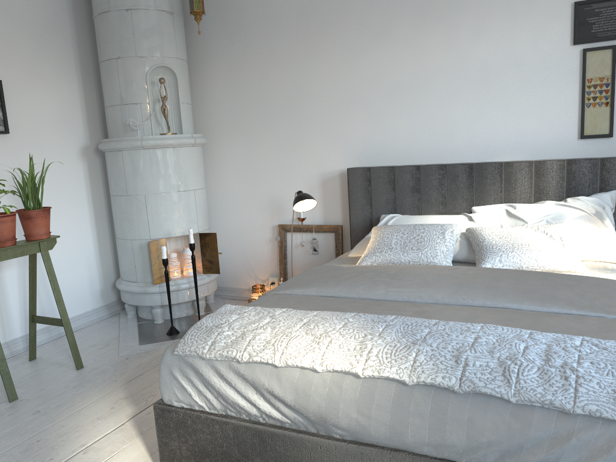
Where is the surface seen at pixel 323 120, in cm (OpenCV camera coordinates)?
(11, -86, 381)

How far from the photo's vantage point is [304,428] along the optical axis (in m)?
1.70

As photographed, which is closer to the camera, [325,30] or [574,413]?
[574,413]

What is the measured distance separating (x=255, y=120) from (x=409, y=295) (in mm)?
2304

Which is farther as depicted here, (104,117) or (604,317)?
(104,117)

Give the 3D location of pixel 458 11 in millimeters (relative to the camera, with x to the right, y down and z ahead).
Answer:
(926, -1413, 3291)

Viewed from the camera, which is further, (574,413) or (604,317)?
(604,317)

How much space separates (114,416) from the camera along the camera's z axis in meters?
2.54

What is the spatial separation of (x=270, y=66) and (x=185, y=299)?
71.6 inches

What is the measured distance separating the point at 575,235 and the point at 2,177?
3.42 metres

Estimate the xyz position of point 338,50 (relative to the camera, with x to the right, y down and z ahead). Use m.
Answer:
(0.21, -1.31, 3.67)

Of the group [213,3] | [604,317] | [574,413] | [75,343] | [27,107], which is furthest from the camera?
[213,3]

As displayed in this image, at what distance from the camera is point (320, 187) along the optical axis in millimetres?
3922

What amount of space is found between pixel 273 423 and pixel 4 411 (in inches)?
66.5

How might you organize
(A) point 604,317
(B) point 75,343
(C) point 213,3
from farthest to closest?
(C) point 213,3 → (B) point 75,343 → (A) point 604,317

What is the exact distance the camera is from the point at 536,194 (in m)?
3.13

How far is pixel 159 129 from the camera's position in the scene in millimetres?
3821

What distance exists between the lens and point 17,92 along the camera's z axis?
3.47 m

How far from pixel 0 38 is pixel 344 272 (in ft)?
8.72

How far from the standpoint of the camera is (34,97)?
3.58 meters

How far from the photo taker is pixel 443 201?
3.38 m

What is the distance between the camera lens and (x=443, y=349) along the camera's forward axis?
1.58m

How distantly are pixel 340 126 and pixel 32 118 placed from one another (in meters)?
2.08
